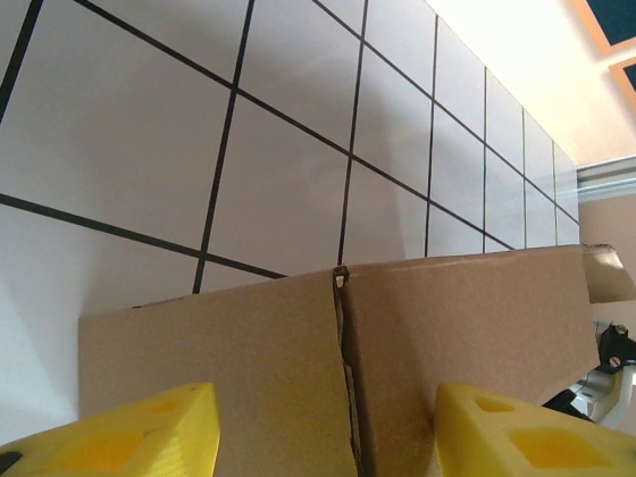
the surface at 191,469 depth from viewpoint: 7.7 cm
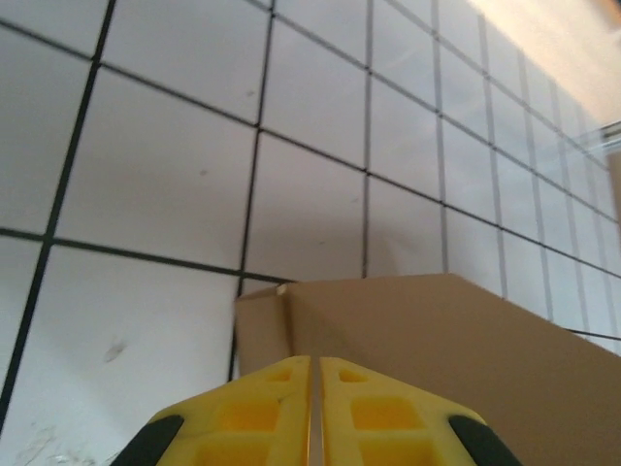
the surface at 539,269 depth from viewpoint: 45.8 cm
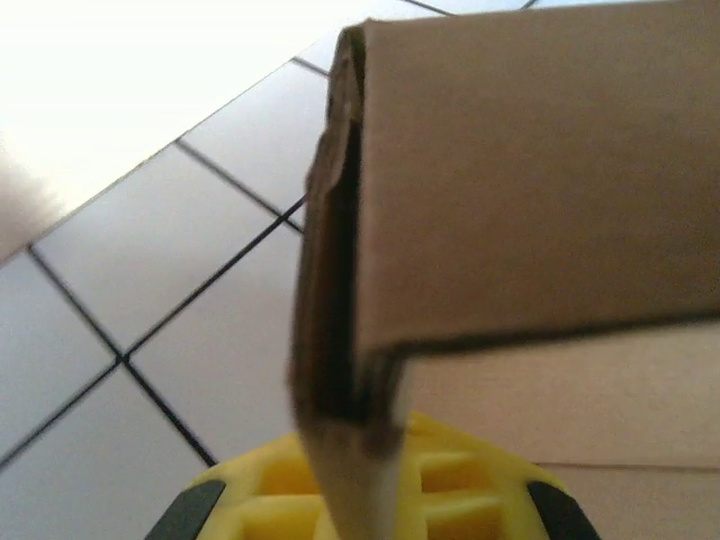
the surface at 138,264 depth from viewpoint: 22.3 cm
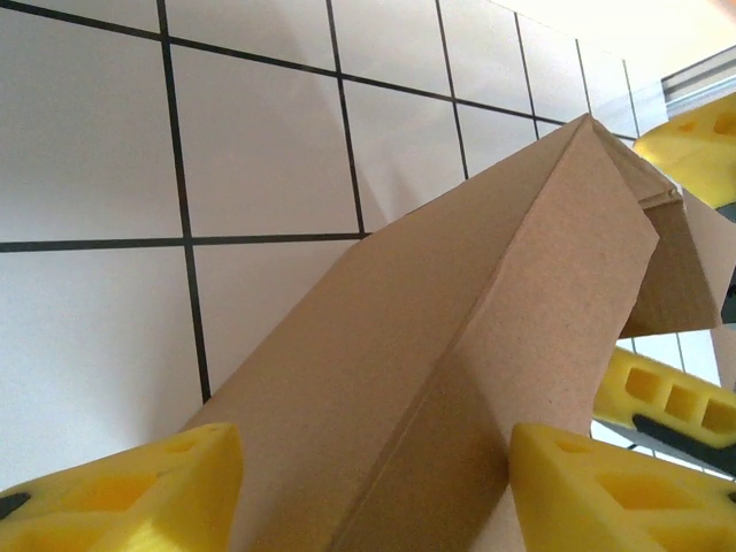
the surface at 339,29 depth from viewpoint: 28.1 cm
